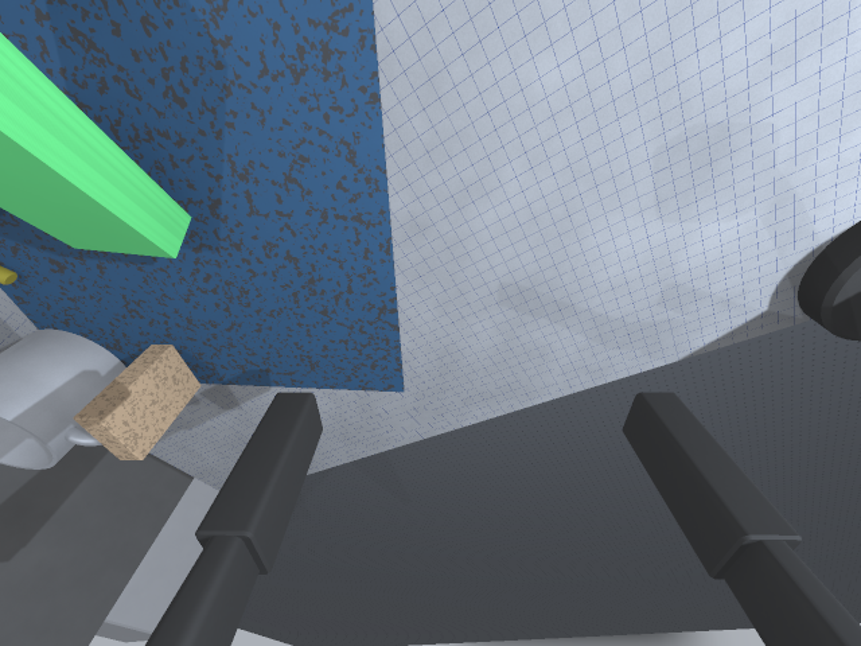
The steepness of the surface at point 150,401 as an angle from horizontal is 90°.
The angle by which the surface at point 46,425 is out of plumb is 0°.
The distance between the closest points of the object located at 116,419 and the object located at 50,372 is 1 centimetre.
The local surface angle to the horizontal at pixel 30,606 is 90°.
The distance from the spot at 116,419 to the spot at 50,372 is 8 centimetres.
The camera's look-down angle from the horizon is 52°.
